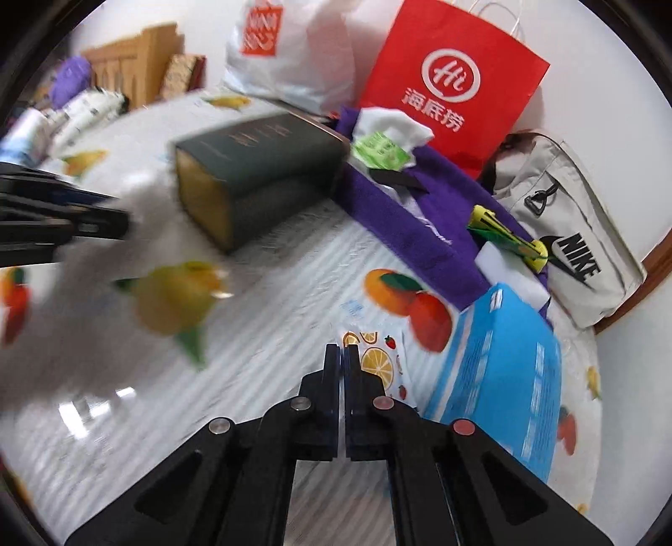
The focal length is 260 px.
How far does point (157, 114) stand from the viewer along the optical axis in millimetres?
242

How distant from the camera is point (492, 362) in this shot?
0.119m

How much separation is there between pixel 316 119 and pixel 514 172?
31.7 cm

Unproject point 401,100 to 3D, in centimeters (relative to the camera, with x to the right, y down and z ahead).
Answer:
(9.2, -28.1, 31.3)

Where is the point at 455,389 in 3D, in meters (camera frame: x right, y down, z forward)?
(0.066, 0.061, 0.132)

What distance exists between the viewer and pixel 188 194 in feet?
0.492

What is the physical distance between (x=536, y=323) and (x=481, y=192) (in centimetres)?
24.3

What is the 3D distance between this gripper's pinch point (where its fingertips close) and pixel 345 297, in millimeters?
57

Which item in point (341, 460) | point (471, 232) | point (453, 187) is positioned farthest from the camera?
point (453, 187)

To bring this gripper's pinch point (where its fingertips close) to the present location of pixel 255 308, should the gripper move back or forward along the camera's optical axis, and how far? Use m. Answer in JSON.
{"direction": "forward", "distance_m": 0.024}

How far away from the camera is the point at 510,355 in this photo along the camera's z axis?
12.3cm

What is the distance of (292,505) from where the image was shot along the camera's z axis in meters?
0.095

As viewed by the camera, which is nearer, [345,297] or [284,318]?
[284,318]

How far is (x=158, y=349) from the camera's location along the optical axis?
4.56 inches

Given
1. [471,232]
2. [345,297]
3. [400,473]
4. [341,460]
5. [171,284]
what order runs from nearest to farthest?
[400,473] < [341,460] < [171,284] < [345,297] < [471,232]

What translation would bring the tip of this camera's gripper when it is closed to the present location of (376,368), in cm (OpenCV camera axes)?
(1.9, 1.1, 1.3)

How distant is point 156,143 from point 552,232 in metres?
0.527

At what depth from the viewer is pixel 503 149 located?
31.4 cm

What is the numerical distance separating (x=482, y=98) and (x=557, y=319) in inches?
13.26

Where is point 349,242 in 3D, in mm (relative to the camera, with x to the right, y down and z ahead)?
(6, -34, 209)

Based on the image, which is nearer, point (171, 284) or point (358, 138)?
point (171, 284)

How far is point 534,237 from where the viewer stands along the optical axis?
0.303 meters

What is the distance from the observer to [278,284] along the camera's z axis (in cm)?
16.8

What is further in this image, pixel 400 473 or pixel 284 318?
pixel 284 318

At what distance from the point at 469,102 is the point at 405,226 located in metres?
0.255

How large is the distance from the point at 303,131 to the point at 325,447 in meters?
0.198

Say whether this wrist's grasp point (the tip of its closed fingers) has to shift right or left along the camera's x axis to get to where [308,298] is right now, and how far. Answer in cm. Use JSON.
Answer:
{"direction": "left", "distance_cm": 2.3}
